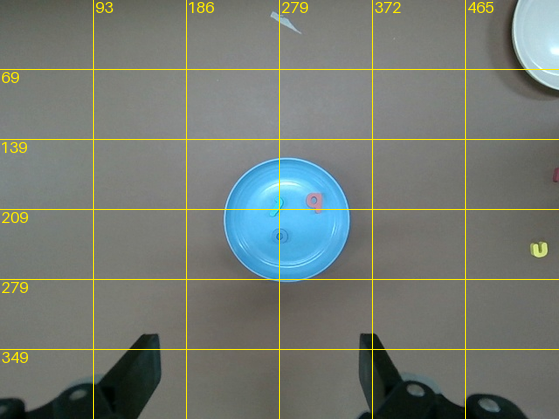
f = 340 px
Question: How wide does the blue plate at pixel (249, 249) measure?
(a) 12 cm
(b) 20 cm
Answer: b

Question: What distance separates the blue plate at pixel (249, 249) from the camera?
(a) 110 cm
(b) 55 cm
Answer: b

